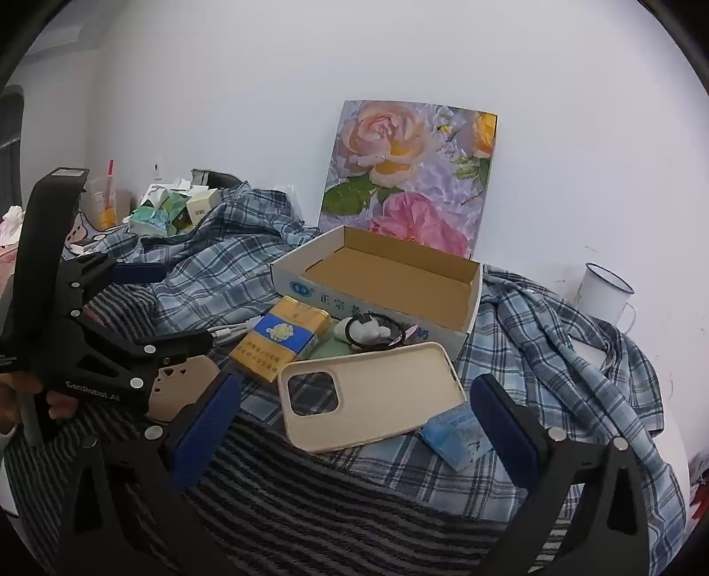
the spot at pixel (482, 491) or the spot at pixel (502, 348) nearer to camera the spot at pixel (482, 491)
whether the spot at pixel (191, 127) is farther from the viewer than the spot at pixel (130, 202)
Return a boolean. false
From where this photo was taken, how far away is the spot at pixel (394, 321), in cm? 26.3 centimeters
How far away from the viewer does the spot at pixel (239, 135) sit, in cm? 59.6 centimeters
From the spot at pixel (191, 127), how far is the spot at pixel (502, 348), in cm? 101.0 centimeters
Can you tell how far the spot at pixel (173, 170) is from the camera, in cm? 76.4 centimeters
